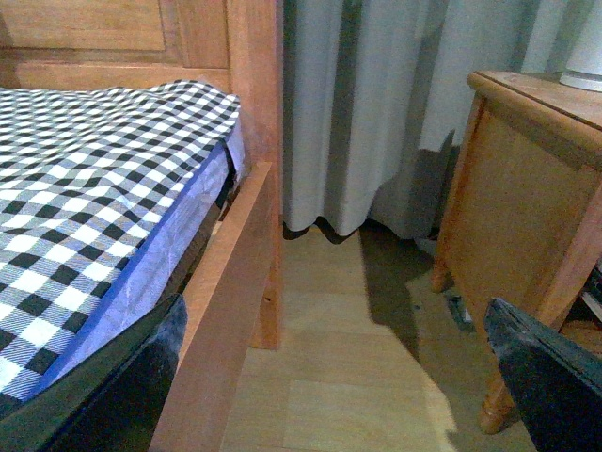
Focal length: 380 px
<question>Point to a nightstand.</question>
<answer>[527, 208]</answer>
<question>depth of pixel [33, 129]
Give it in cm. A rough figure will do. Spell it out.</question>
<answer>thirty-six centimetres</answer>
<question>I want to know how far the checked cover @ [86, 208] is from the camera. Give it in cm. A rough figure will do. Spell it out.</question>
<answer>twenty-two centimetres</answer>
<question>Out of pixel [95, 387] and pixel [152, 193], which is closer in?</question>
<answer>pixel [95, 387]</answer>
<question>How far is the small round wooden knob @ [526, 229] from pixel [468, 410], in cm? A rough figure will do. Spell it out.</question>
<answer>not in frame</answer>
